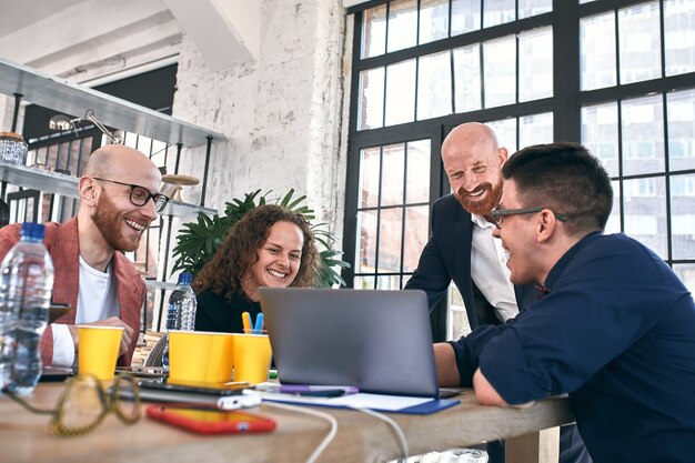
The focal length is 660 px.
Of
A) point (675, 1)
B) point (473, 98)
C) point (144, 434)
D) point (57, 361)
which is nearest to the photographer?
point (144, 434)

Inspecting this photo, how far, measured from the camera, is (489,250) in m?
2.37

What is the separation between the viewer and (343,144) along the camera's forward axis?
14.7ft

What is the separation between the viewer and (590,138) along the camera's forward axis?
11.3 ft

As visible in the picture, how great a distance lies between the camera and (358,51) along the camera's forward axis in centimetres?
457

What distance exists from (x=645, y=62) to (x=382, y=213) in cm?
175

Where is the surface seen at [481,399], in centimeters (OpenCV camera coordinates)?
(20, 25, 98)

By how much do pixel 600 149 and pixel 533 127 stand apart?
1.34ft

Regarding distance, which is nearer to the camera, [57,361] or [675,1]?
[57,361]

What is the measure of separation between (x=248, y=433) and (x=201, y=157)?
4.59m

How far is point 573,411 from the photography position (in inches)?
45.9

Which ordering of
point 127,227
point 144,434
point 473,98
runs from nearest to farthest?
point 144,434 → point 127,227 → point 473,98

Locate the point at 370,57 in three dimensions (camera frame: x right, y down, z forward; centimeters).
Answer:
(16, -119, 452)

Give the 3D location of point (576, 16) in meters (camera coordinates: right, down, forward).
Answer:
(1.24, -1.16, 3.57)

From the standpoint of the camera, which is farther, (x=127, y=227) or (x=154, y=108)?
(x=154, y=108)

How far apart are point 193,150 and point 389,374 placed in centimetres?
432

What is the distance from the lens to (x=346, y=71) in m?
4.55

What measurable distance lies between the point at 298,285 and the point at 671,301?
57.0 inches

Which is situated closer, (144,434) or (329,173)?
(144,434)

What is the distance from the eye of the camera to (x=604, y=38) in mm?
3490

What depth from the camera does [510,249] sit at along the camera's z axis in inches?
51.6

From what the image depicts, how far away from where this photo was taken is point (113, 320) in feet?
4.76

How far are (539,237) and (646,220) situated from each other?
2.22m
